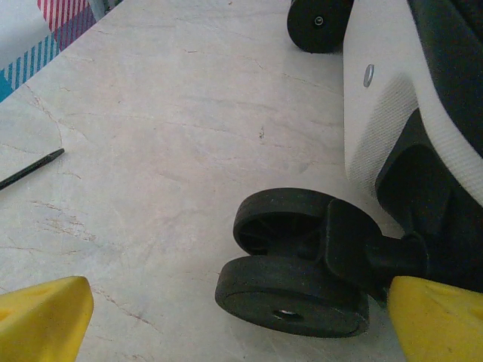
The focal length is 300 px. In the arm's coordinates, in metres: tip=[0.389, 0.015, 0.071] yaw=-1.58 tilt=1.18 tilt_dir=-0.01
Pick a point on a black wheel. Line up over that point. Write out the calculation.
Black wheel: at (279, 222)
Spot straight below the gripper: (239, 303)
Offset right in the image ≈ 0.016 m
Offset up in the image ≈ 0.029 m
Image right, in the arm's axes = (cos(yaw), sin(yaw)) = (cos(-1.58), sin(-1.58)) = (-0.009, -1.000)
Image up, in the arm's axes = (-sin(yaw), cos(yaw)) = (1.000, -0.009)
Move = offset right × image right + offset up × image up = 0.016 × (-0.009, -1.000) + 0.029 × (1.000, -0.009) = (0.029, -0.016) m
Target = tip + move = (0.389, 0.015) + (0.029, -0.016) = (0.418, -0.001) m
Distance to move = √(0.029² + (-0.016)²) = 0.033 m
Lined up to begin with (within 0.02 m)? 0.033 ≥ 0.02, so no
